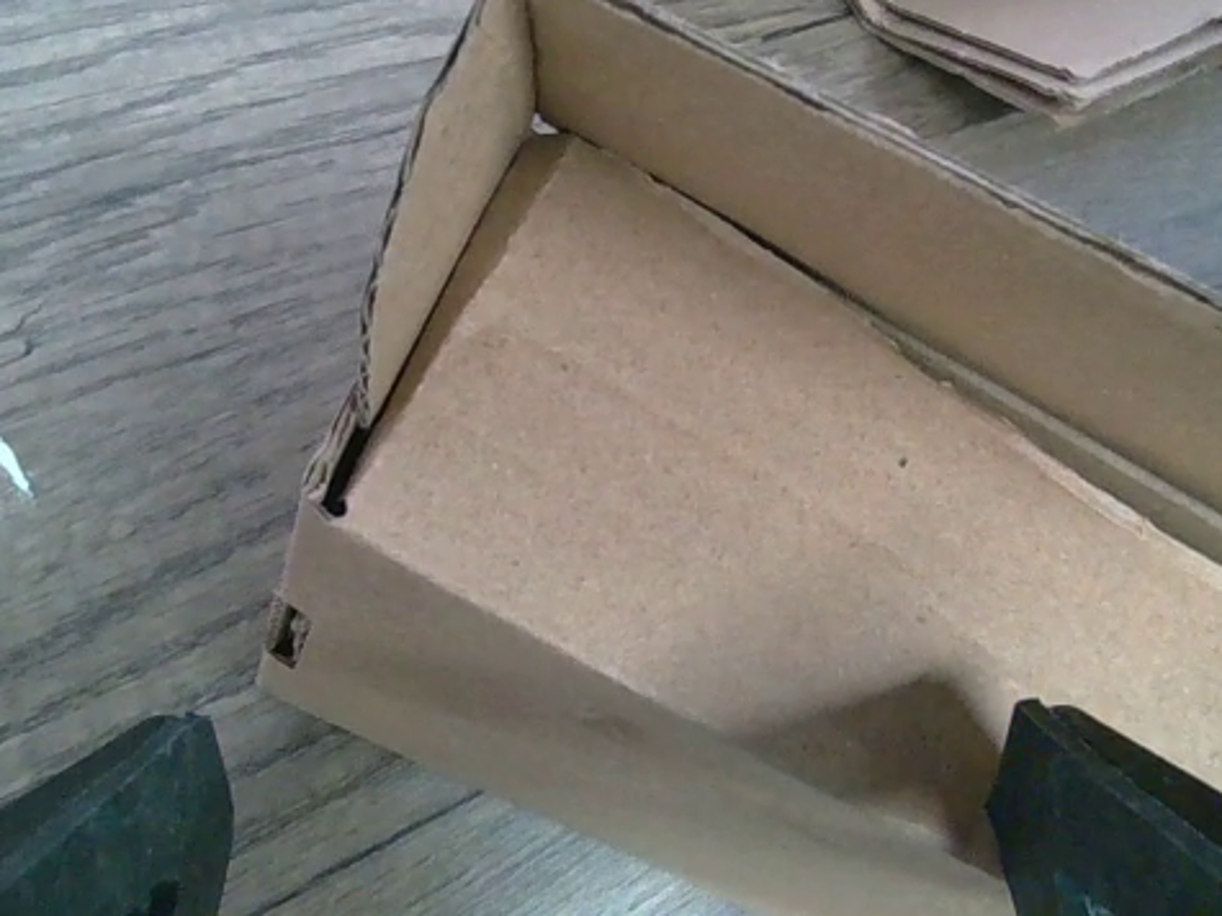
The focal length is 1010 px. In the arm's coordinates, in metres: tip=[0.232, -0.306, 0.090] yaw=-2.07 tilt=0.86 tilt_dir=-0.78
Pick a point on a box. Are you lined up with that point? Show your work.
Box: pixel (760, 448)
Where the gripper would land if lowered straight down: (463, 787)
Gap right in the image: about 0.013 m
Gap up in the image: about 0.031 m
Image right, in the arm's axes = (cos(yaw), sin(yaw)) = (cos(-2.07), sin(-2.07)) = (-0.479, -0.878)
Image up, in the arm's axes = (-sin(yaw), cos(yaw)) = (0.878, -0.479)
Move = gap right * image right + gap up * image up = 0.013 * (-0.479, -0.878) + 0.031 * (0.878, -0.479) = (0.021, -0.026) m
Goal = tip + move = (0.232, -0.306) + (0.021, -0.026) = (0.253, -0.332) m
Distance to move = sqrt(0.021^2 + (-0.026)^2) = 0.033 m
Lined up (within 0.02 m)? 0.033 >= 0.02, so no
